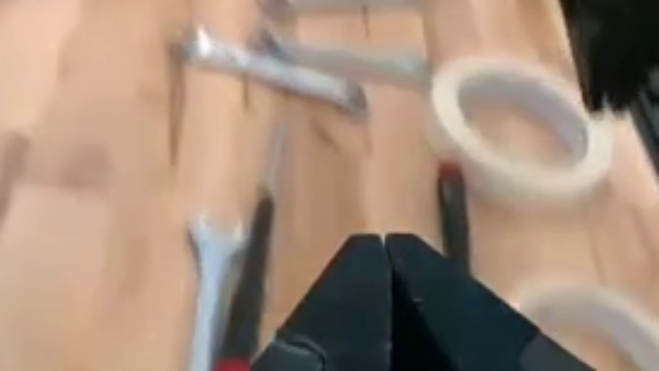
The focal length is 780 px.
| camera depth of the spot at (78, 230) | 35.4 cm |
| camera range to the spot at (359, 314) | 8.0 cm |
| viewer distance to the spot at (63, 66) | 42.1 cm |
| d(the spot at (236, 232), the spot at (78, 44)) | 15.5 cm |
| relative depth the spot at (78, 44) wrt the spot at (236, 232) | 6.1 cm |
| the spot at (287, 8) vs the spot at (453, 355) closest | the spot at (453, 355) |
